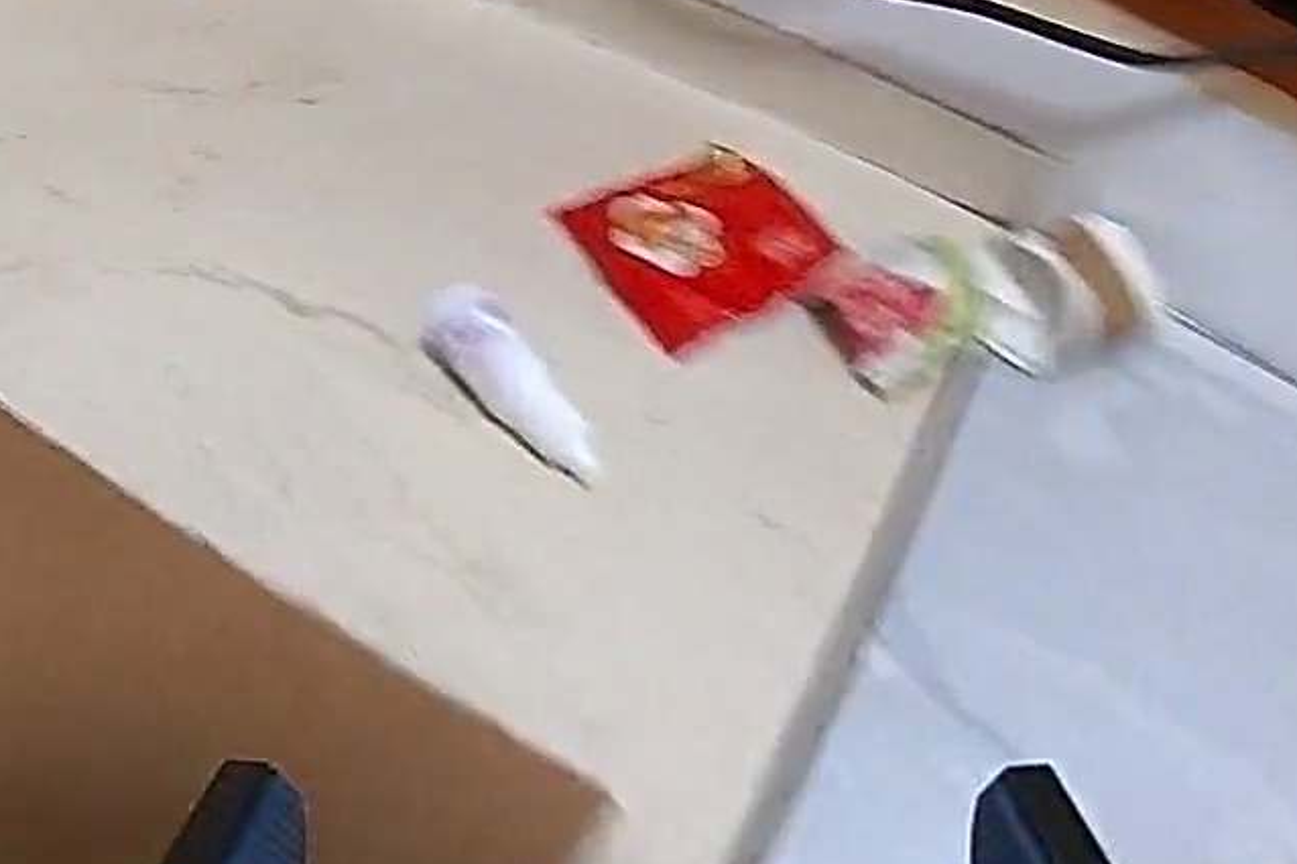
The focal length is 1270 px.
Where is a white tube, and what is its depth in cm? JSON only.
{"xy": [507, 379], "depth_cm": 39.9}
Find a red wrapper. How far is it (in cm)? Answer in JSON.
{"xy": [694, 240], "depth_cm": 46.5}
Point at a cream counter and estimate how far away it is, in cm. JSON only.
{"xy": [192, 141], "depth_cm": 46.6}
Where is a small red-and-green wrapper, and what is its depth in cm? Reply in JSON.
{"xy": [907, 305], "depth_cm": 44.6}
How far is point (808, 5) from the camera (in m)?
0.512
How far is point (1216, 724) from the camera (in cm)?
39.0
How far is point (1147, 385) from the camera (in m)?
0.494
